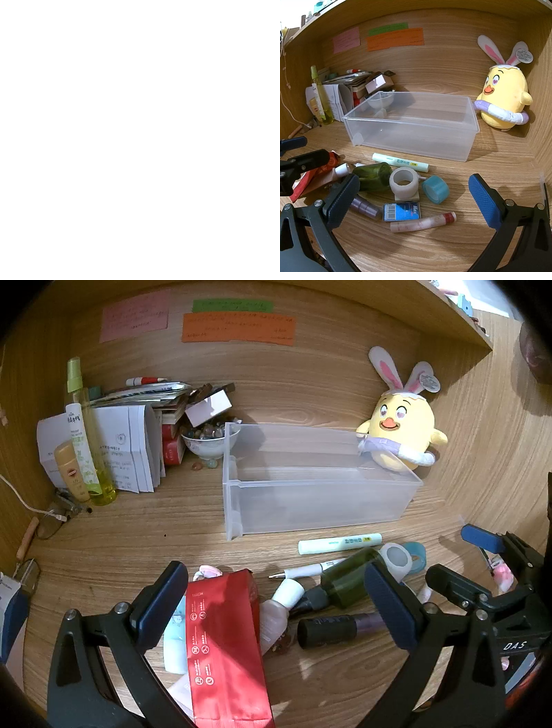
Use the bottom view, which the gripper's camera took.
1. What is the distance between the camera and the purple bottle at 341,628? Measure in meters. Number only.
0.139
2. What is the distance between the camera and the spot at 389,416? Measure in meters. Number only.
0.353
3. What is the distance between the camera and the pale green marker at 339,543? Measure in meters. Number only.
0.227
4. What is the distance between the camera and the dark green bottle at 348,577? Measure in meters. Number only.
0.163
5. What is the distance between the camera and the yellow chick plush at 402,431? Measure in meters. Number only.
0.335
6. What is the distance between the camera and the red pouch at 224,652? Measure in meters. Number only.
0.110
